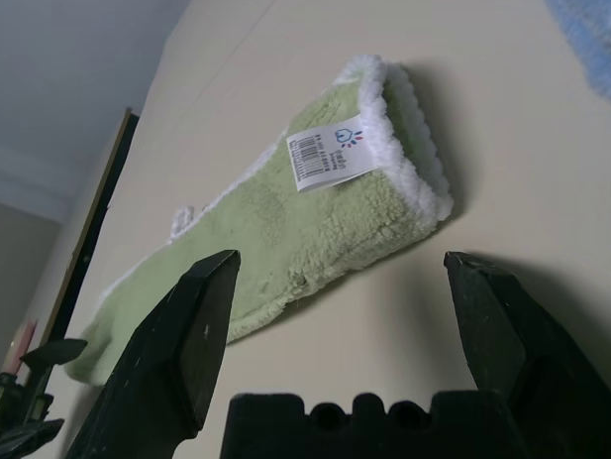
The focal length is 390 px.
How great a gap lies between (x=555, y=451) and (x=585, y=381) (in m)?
0.014

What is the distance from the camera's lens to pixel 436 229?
147 mm

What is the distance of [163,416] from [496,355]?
0.071m

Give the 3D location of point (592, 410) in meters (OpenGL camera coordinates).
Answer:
(0.047, -0.030, -0.064)

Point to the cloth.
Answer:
(315, 218)

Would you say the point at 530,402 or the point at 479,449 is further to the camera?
the point at 530,402

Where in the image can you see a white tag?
(330, 154)

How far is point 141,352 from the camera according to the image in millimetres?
76

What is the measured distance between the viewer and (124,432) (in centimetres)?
6.4

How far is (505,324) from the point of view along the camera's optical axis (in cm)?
8.4

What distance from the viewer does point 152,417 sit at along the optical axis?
7.2 cm

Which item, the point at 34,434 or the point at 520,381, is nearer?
the point at 520,381

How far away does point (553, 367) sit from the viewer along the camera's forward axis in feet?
0.236

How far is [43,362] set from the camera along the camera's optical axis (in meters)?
0.385

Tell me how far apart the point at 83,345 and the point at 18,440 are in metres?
0.092

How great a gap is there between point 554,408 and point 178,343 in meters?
0.072

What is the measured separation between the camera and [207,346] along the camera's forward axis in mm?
92

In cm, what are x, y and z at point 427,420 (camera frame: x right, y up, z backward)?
(1.9, -3.0, -6.1)
